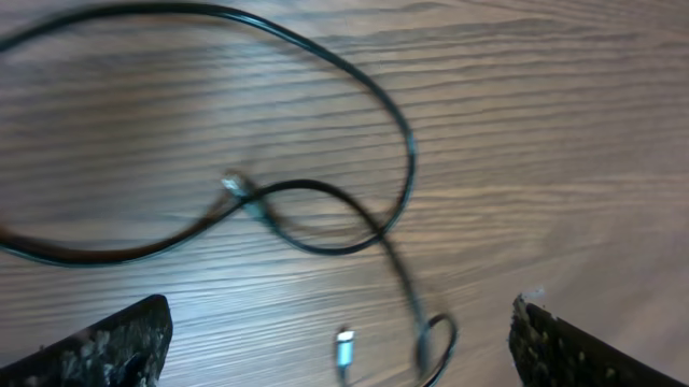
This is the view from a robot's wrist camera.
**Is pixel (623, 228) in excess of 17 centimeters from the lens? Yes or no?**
Yes.

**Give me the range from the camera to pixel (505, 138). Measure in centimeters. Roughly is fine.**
About 26 centimeters.

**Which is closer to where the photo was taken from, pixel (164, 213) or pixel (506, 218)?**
Pixel (164, 213).

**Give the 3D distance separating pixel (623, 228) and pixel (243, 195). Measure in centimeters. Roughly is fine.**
About 38 centimeters.

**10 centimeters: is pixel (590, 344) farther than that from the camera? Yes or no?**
No.

